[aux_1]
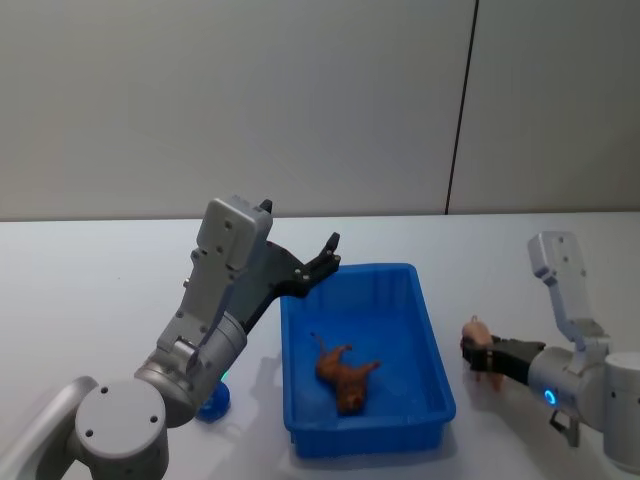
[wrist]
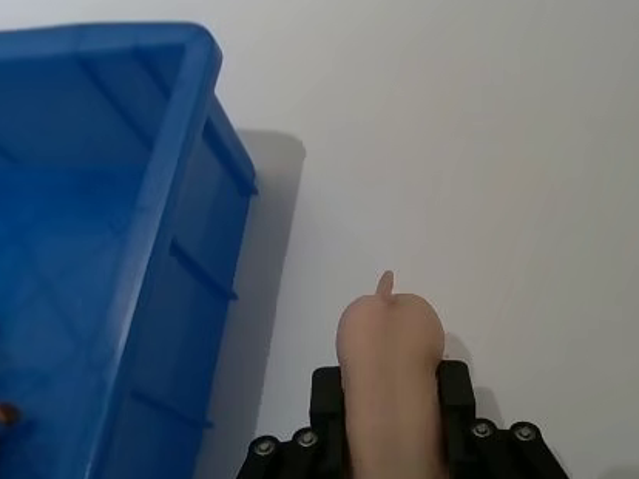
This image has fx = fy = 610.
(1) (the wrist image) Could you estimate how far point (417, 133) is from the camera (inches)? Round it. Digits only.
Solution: 10
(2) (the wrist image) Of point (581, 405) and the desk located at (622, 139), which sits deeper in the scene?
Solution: desk located at (622, 139)
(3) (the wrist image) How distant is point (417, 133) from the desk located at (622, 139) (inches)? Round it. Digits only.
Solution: 3
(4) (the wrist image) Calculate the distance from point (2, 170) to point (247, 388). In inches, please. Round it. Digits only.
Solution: 6
